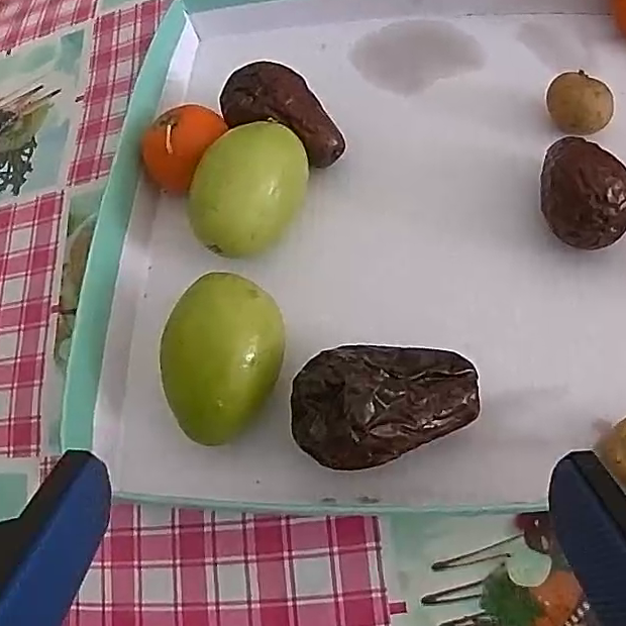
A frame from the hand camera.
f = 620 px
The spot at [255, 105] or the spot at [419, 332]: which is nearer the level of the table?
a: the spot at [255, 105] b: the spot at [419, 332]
b
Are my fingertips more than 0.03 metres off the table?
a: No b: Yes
b
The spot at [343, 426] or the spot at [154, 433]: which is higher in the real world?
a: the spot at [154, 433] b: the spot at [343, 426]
b
